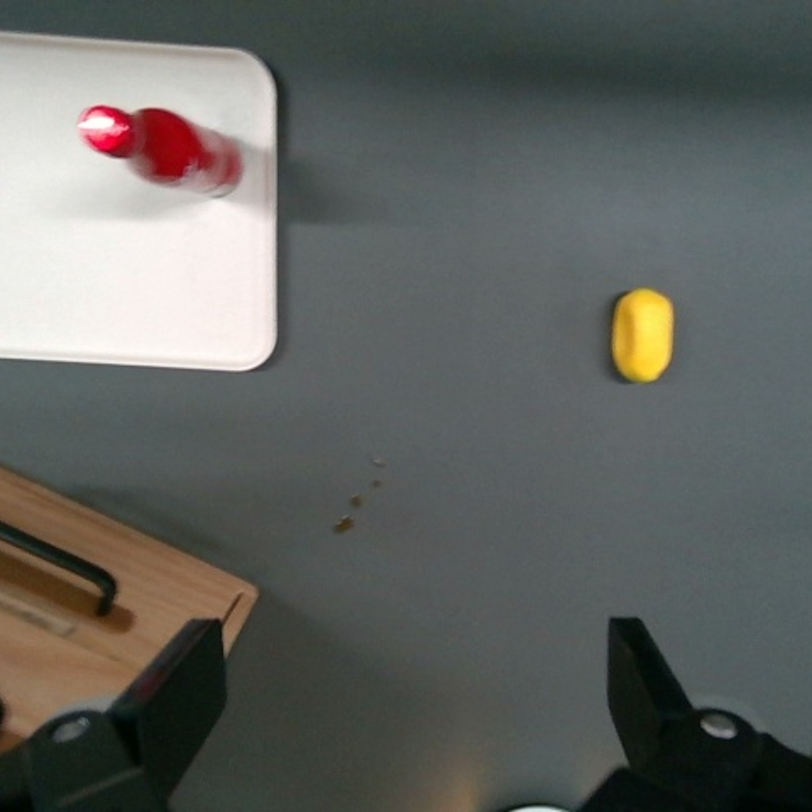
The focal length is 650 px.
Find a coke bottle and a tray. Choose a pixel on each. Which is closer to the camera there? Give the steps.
Coke bottle: pixel (163, 148), depth: about 42.4 cm
Tray: pixel (54, 252), depth: about 56.6 cm
Compare the depths: 42.4 < 56.6
Closer to the camera: coke bottle
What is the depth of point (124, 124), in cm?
38.4
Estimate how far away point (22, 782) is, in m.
0.091
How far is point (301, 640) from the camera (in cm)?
66.4
